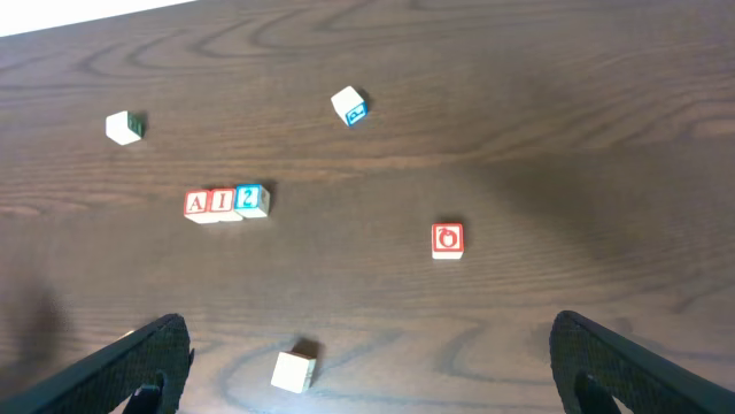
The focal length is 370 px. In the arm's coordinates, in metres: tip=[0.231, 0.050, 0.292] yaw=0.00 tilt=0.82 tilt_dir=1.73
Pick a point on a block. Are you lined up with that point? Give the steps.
Block: pixel (350, 107)
Spot straight below the gripper: (416, 351)
Error right in the picture ≈ -0.064 m
Error up in the picture ≈ 0.274 m
Picture right, in the arm's axes = (cos(yaw), sin(yaw)) = (cos(0.00), sin(0.00)) = (1.000, 0.000)
Picture up, in the arm's axes = (-sin(yaw), cos(yaw)) = (0.000, 1.000)
Move = error right × picture right + error up × picture up = -0.064 × (1.000, 0.000) + 0.274 × (0.000, 1.000) = (-0.064, 0.274) m
Goal = tip + move = (0.231, 0.050) + (-0.064, 0.274) = (0.167, 0.324) m
Distance to move = √((-0.064)² + 0.274²) = 0.281 m
Lined up (within 0.02 m)? 0.281 ≥ 0.02, so no
